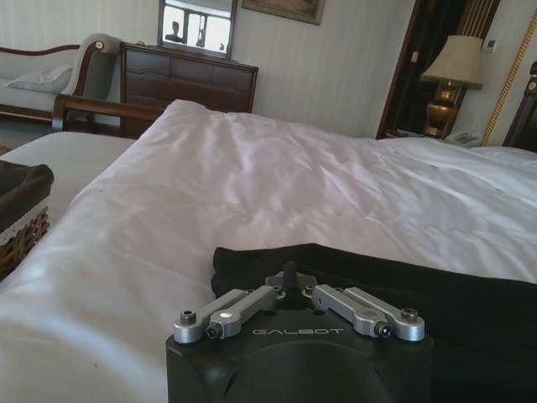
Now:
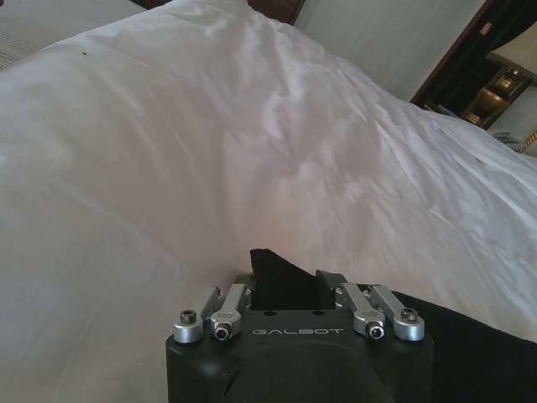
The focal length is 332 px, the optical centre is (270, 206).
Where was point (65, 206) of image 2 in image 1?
[114, 260]
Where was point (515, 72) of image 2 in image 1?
[449, 84]
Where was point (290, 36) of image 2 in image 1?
[244, 122]
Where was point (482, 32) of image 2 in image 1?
[412, 60]
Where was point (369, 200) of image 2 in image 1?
[306, 222]
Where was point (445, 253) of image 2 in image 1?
[366, 240]
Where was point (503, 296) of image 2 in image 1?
[419, 257]
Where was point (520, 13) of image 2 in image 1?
[437, 38]
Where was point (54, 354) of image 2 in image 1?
[125, 310]
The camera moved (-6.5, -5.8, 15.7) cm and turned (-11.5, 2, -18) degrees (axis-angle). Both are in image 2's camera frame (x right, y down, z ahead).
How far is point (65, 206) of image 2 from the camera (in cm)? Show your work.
In image 1: (114, 260)
Lens distortion: small
With the camera's turn undone = (114, 260) rotated by (11.5, -2, 18) degrees = (101, 141)
Disparity in y = 141 - 206 = -65 px
Pixels from centre = 141 - 206 = -65 px
Depth = (focal length * move down - pixels from centre * move ahead) / disparity = (332 * (-5.8) - (-65) * 15.7) / (-65) = (-1925.6 - (-1020.5)) / (-65) = -905.1 / (-65) = 13.9 cm
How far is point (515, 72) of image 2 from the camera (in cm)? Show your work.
In image 1: (449, 84)
Lens distortion: small
With the camera's turn undone = (449, 84) rotated by (11.5, -2, 18) degrees = (489, 72)
Disparity in x = 489 - 515 = -26 px
Pixels from centre = 489 - 270 = 219 px
Depth = (focal length * move right - pixels from centre * move ahead) / disparity = (332 * (-6.5) - 219 * 15.7) / (-26) = (-2158 - 3438.3) / (-26) = -5596.3 / (-26) = 215.2 cm
